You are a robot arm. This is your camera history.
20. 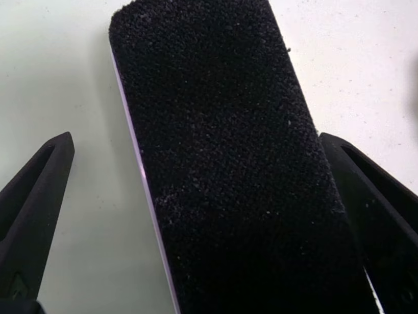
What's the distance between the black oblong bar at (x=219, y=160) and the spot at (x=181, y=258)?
Just about 3.1 cm.

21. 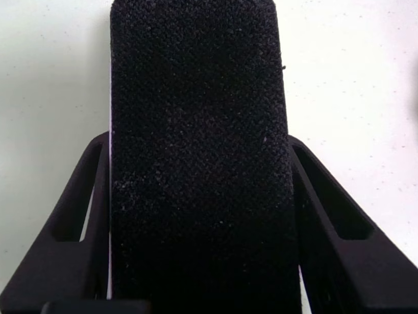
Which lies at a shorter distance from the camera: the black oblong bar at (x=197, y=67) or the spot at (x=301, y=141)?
The black oblong bar at (x=197, y=67), by the look of it.

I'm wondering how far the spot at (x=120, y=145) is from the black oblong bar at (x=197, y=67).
roughly 3.6 cm

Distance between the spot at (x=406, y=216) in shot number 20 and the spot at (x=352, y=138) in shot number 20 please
Around 5.4 cm, point to point.

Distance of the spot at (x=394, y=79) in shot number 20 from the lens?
That's 14.4 cm.

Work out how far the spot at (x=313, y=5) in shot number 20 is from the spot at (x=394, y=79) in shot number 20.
Looks like 4.6 cm.

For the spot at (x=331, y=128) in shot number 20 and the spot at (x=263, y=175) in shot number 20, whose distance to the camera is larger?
The spot at (x=331, y=128) in shot number 20, I'd say.

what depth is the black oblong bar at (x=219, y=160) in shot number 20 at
The black oblong bar at (x=219, y=160) in shot number 20 sits about 10.2 cm away.

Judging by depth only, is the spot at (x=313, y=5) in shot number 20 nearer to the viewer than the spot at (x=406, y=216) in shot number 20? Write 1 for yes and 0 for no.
0

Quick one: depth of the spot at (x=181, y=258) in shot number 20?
About 9.6 cm from the camera.

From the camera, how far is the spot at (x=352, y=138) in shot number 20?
The spot at (x=352, y=138) in shot number 20 sits about 13.8 cm away.

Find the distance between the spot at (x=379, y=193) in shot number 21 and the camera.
The depth is 13.4 cm.

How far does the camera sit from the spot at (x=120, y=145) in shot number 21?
10.2 cm or so.

